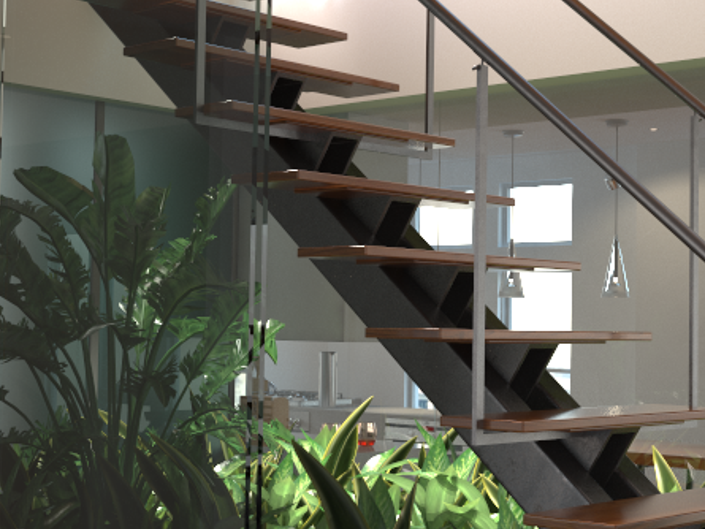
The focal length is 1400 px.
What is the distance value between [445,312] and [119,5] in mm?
1001

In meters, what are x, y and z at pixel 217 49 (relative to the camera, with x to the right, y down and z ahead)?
(-0.27, -0.43, 2.79)

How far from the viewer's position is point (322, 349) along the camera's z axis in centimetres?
601

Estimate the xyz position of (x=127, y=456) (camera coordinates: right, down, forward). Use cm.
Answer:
(-47, 40, 293)

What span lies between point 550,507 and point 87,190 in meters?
1.20

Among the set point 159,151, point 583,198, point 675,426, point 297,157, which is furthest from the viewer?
point 583,198

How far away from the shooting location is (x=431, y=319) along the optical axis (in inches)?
120

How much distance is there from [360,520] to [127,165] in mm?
960

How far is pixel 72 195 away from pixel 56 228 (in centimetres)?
9

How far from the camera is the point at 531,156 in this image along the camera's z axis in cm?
530

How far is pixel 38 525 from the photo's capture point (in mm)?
3134

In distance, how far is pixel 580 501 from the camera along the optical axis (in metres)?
2.75

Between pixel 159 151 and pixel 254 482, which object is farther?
pixel 159 151

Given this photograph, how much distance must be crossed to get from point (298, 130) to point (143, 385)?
0.80m

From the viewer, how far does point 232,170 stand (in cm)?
275

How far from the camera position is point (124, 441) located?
9.64ft

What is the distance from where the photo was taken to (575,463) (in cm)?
284

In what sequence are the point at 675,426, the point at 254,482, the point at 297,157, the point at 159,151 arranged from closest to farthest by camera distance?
the point at 254,482 → the point at 159,151 → the point at 675,426 → the point at 297,157

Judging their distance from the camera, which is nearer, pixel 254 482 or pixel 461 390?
pixel 254 482

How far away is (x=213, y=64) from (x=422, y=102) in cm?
295

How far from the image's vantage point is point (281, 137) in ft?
11.0

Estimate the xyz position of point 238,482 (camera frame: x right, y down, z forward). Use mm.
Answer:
(-218, 416, 2693)

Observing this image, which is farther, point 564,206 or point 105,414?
point 564,206
